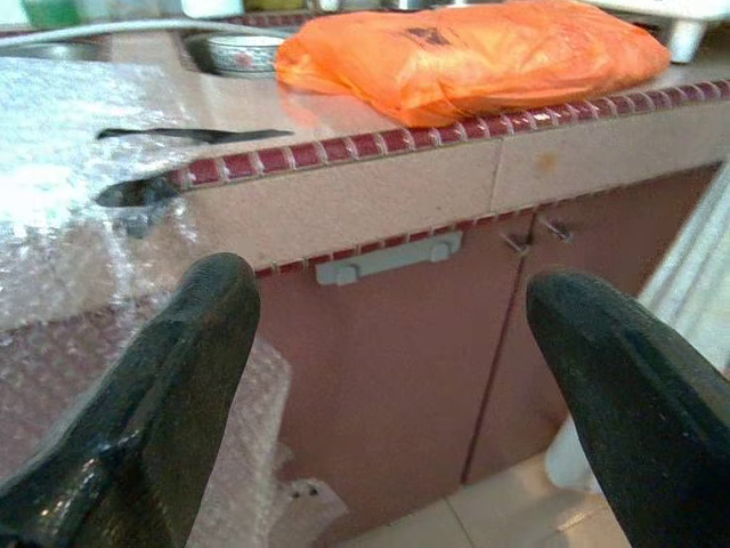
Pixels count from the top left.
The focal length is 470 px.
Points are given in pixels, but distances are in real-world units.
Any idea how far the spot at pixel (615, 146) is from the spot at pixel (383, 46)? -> 20.4cm.
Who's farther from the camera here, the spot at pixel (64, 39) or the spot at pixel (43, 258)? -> The spot at pixel (64, 39).
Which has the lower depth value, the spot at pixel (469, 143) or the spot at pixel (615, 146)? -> The spot at pixel (469, 143).
